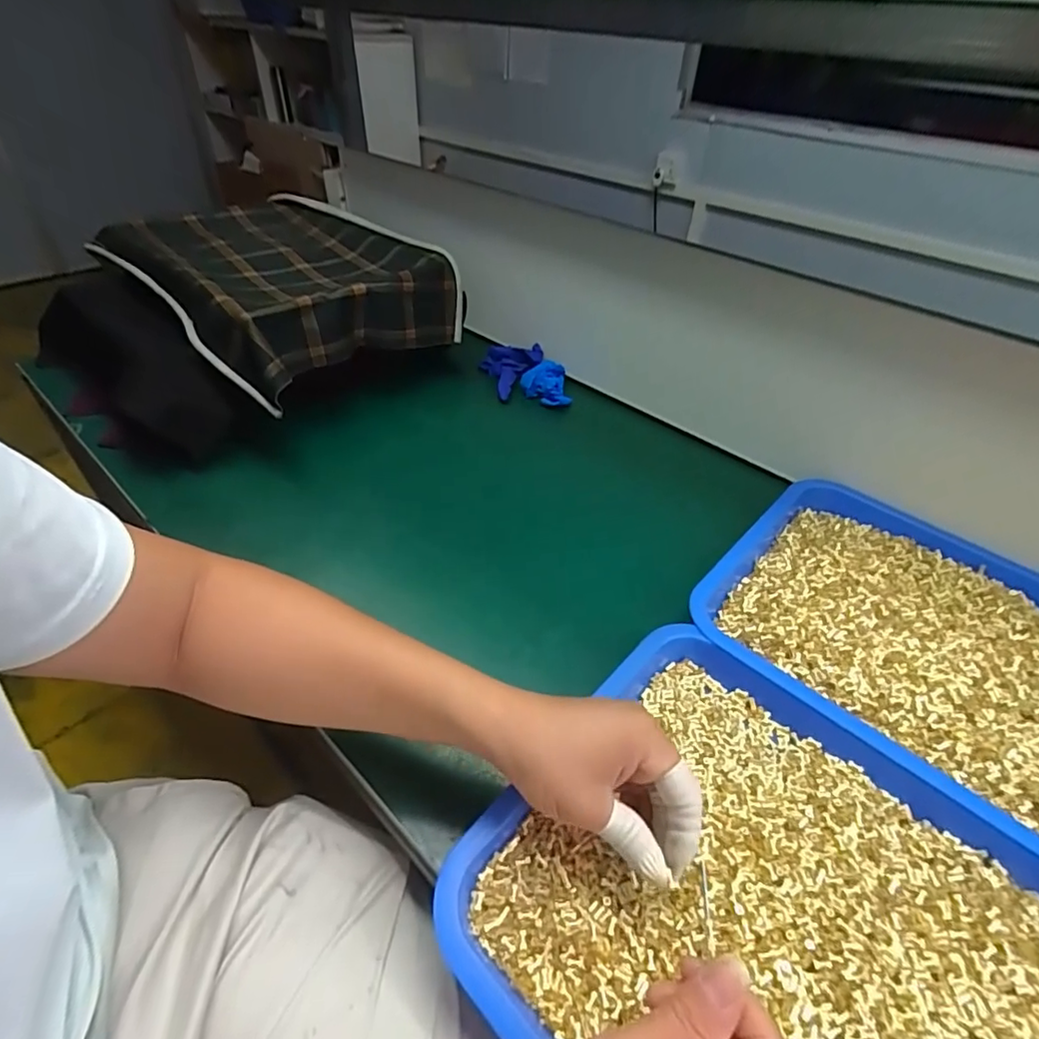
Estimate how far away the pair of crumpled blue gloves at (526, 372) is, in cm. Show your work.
Edges: (480, 368), (564, 368)
True size ≈ 12.5 cm
Size in pixels = 564 − 480 = 84 px
Focal length ≈ 550 px
Depth = focal length × true size / size in pixels = 550 × 12.5 / 84 = 81.8 cm
